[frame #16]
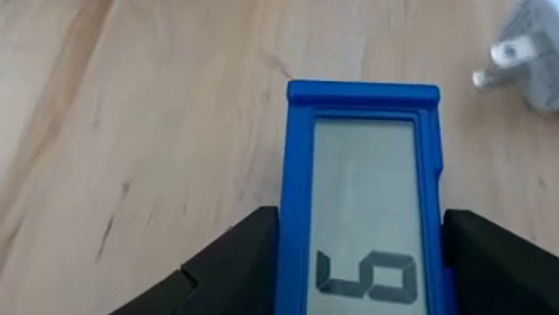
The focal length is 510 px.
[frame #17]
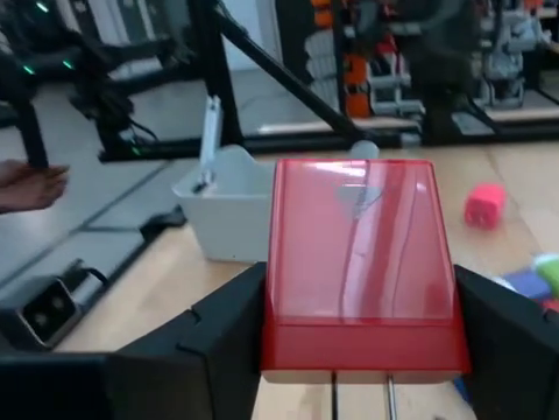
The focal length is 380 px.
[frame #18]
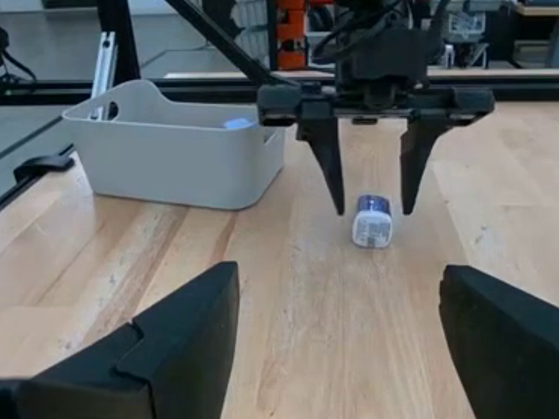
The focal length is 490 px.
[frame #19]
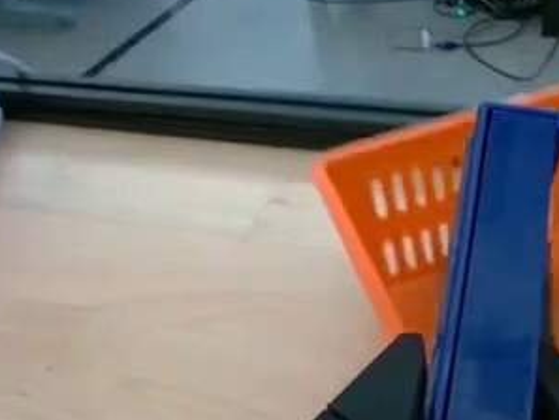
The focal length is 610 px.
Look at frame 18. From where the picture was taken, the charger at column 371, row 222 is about 38.6 cm away.
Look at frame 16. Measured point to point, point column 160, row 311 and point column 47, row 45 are 13.5 cm apart.
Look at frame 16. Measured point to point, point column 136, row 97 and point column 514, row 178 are 11.5 cm apart.
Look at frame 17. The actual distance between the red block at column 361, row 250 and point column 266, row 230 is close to 26.7 cm.
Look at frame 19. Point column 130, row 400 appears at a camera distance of 21.9 cm.
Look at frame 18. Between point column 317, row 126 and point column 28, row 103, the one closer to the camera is point column 317, row 126.
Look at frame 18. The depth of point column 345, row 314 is 32.6 cm.
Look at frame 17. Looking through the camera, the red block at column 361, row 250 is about 9.0 cm away.
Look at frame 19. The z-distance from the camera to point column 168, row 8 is 290.5 cm.
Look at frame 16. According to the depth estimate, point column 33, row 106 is 15.8 cm from the camera.
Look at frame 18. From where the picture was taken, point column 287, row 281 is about 36.1 cm away.
